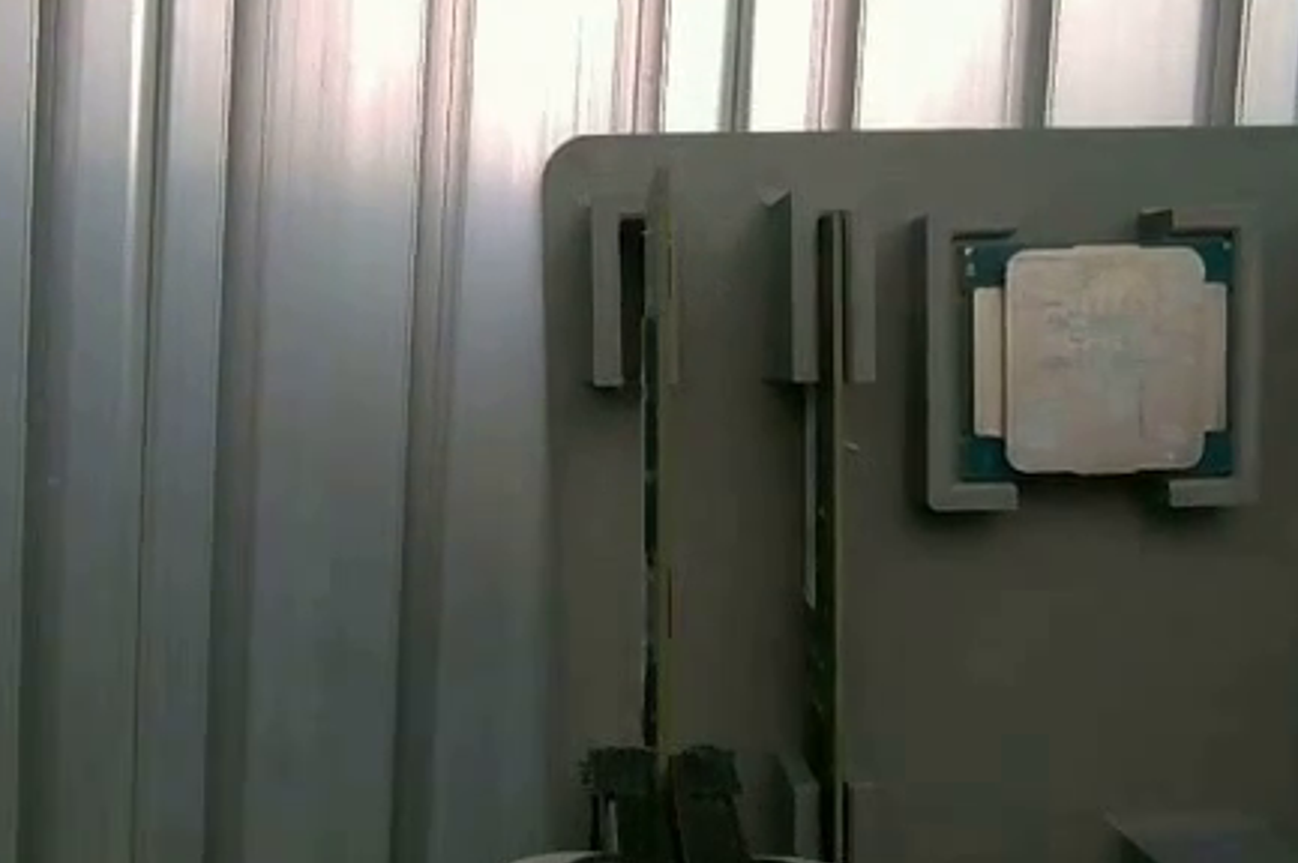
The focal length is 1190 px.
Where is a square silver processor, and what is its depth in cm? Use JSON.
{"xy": [1104, 337], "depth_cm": 22.3}
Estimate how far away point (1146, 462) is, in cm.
22.5
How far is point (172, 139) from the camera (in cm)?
24.2
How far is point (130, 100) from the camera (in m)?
0.24
